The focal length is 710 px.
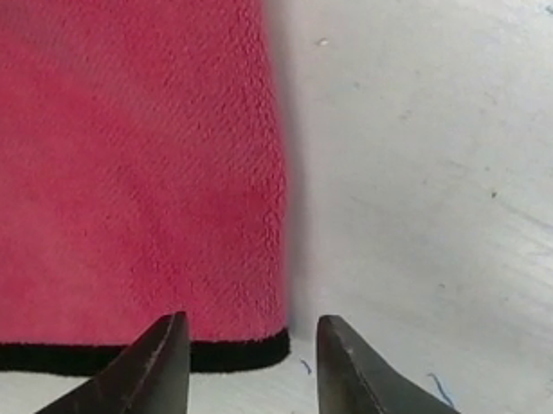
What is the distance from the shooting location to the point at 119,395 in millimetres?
97

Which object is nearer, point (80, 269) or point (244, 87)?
point (244, 87)

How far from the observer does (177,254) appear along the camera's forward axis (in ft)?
0.667

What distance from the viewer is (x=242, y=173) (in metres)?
0.195

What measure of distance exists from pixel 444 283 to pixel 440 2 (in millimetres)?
77

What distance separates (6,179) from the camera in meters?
0.207

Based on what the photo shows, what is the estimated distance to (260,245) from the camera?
0.654 ft

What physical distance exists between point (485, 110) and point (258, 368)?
0.096 metres

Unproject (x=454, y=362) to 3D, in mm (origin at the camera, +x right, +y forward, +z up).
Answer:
(53, 209, -46)

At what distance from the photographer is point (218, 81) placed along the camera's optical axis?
18.8 cm

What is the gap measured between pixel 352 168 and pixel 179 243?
0.053 meters

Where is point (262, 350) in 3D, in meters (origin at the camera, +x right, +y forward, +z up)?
(-0.004, 0.204, -0.042)

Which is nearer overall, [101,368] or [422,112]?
[422,112]

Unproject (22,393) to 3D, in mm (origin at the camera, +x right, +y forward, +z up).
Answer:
(-89, 243, -66)

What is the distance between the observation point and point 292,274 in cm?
21.1

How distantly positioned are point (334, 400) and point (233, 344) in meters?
0.081

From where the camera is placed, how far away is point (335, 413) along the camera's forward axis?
12.2cm

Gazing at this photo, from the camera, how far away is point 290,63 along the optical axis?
19.4cm

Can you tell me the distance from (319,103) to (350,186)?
0.025 m

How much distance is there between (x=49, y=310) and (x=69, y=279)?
1.2cm
